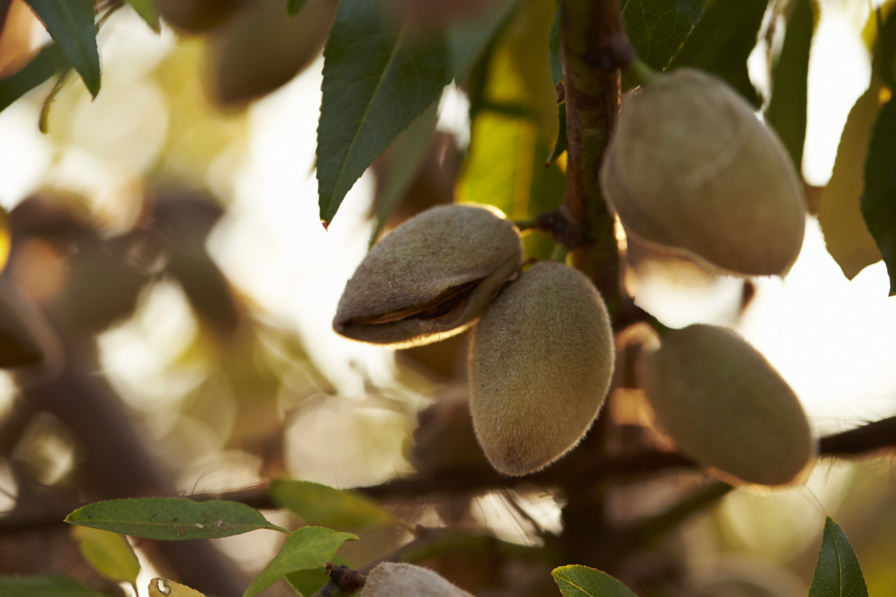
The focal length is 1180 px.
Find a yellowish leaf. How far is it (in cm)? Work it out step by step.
Position in the image: (107, 554)
Endpoints: (72, 527), (136, 577)
Apparent size = √((136 − 72)² + (577 − 527)²) = 81 px
True size ≈ 1.7 cm
Distance from the camera = focal length × true size / apparent size = 1180 × 1.7 / 81 = 24.8 cm
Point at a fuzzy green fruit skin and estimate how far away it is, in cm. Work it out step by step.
Position in the image: (539, 367)
Endpoints: (512, 474), (564, 265)
Apparent size = √((564 − 512)² + (474 − 265)²) = 215 px
True size ≈ 3.9 cm
Distance from the camera = focal length × true size / apparent size = 1180 × 3.9 / 215 = 21.4 cm
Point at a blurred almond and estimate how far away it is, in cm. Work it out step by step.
Position in the image: (704, 177)
Endpoints: (625, 102), (792, 263)
Apparent size = √((792 − 625)² + (263 − 102)²) = 232 px
True size ≈ 3.5 cm
Distance from the camera = focal length × true size / apparent size = 1180 × 3.5 / 232 = 17.8 cm
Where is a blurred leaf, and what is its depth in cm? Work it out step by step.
Position in the image: (171, 517)
Endpoints: (65, 517), (288, 532)
Apparent size = √((288 − 65)² + (532 − 517)²) = 224 px
True size ≈ 3.8 cm
Distance from the camera = focal length × true size / apparent size = 1180 × 3.8 / 224 = 20.0 cm
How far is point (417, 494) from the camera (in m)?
0.299
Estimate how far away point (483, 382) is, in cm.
21.8
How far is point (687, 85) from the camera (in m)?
0.181
